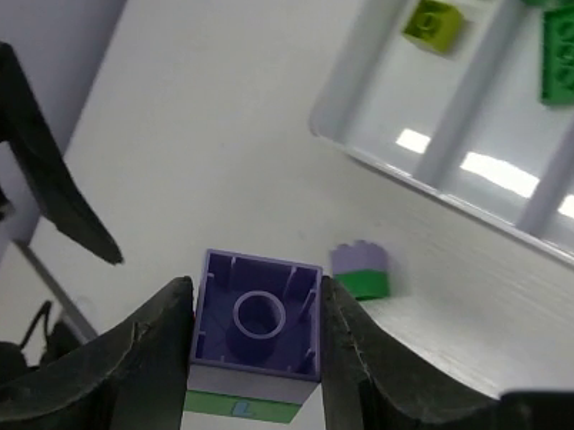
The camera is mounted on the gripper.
Question: If the green brick at x=570, y=26 stays put, which way does the white tray at x=459, y=126 go to reach it, right or left?
Answer: right

Question: Based on the image, is the square yellow-green brick at x=433, y=26 less than 60 millimetres across? Write 1 for yes and 0 for no.
Answer: 1

Question: one word, left or right: which side of the green brick at x=570, y=26 is the square yellow-green brick at x=433, y=26 on in the picture?
Answer: left

Question: quick one: in the image, would the white tray at x=459, y=126 go down or up to get to the square yellow-green brick at x=433, y=26?
Answer: up

Question: With respect to the picture, does the white tray at x=459, y=126 head down or up to reach the green brick at x=570, y=26?
Answer: up

